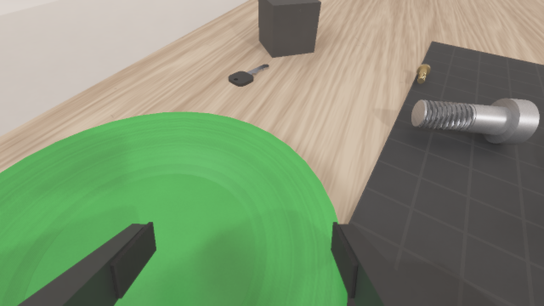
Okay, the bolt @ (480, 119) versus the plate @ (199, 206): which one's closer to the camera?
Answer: The plate.
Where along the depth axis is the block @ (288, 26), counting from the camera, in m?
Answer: Approximately 0.251 meters.
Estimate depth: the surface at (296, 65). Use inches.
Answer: Approximately 10.2 inches.
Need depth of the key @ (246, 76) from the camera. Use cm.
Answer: Approximately 23.2 centimeters.
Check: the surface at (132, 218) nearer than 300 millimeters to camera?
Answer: Yes.
